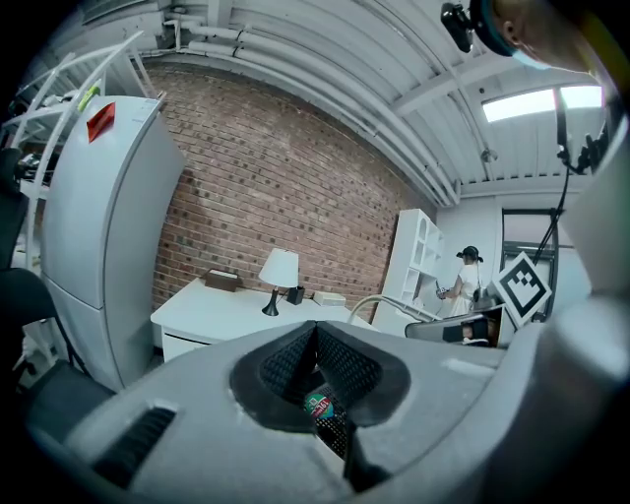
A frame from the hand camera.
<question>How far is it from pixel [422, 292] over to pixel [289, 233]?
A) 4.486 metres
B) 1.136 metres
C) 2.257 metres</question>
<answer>C</answer>
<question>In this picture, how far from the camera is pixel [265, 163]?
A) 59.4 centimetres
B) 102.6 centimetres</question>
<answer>B</answer>
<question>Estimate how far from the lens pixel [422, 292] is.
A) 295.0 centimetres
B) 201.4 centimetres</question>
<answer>B</answer>
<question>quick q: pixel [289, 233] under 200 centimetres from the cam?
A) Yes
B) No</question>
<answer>A</answer>
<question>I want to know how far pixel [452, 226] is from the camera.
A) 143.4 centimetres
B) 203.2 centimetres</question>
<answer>B</answer>
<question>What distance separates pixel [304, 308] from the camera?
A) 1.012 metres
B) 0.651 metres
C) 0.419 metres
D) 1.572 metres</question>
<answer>A</answer>
